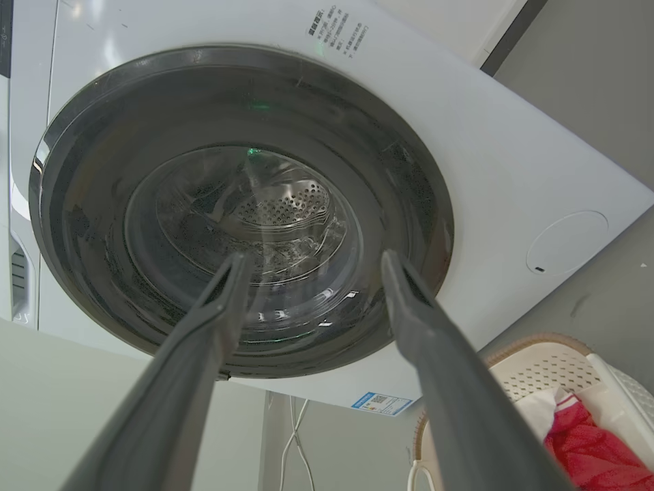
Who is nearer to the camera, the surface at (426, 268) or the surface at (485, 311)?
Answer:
the surface at (426, 268)
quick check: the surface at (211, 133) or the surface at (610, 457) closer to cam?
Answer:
the surface at (211, 133)
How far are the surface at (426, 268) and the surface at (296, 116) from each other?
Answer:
241 millimetres
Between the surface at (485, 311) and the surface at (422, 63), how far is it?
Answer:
396 millimetres
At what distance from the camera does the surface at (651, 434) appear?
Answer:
292 millimetres
